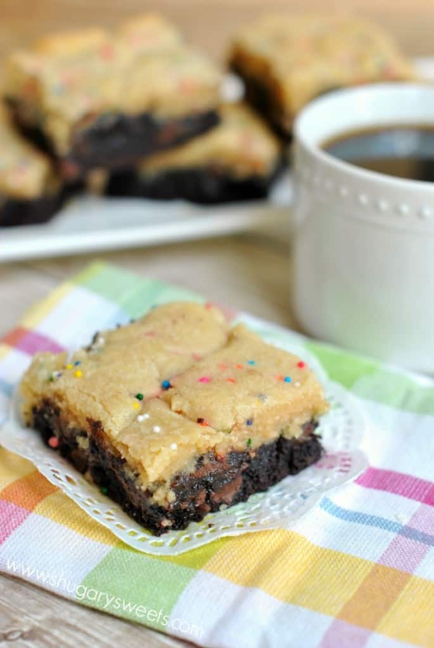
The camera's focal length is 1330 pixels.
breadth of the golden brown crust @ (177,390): 5.2 cm
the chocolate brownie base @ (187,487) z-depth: 33.1 cm
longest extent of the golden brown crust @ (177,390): 7.9 cm
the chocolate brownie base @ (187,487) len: 6.9 cm
